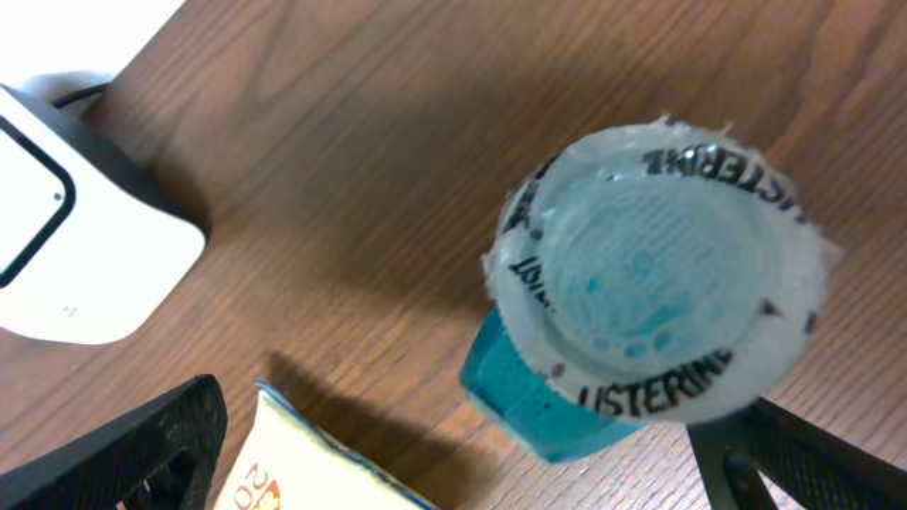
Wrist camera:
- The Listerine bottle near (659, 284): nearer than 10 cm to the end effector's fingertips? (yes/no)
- yes
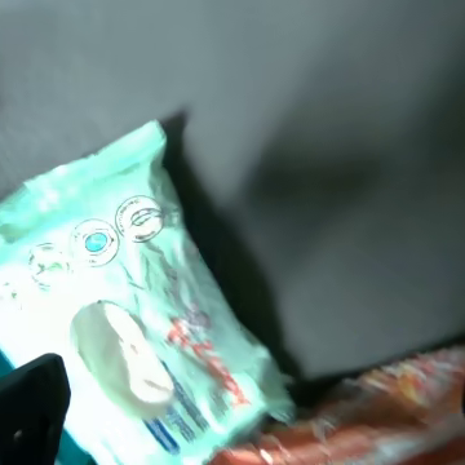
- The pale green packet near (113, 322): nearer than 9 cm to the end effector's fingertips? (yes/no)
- yes
